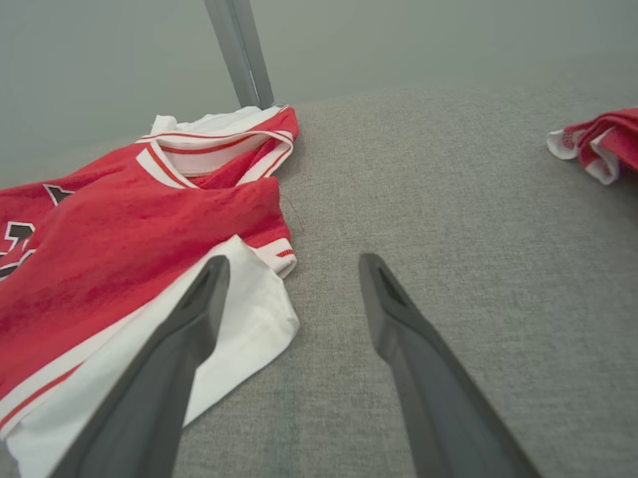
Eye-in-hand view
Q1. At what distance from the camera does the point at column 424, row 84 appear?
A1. It's about 32.3 centimeters away.

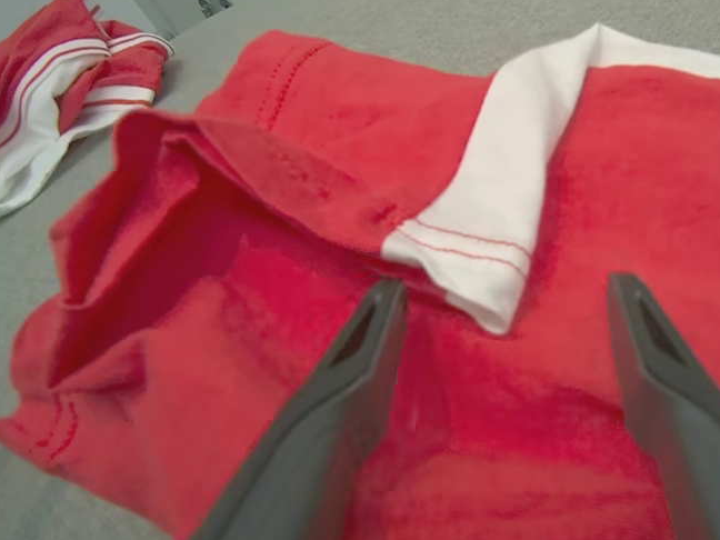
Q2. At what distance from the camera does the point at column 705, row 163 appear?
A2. It's about 11.2 centimeters away.

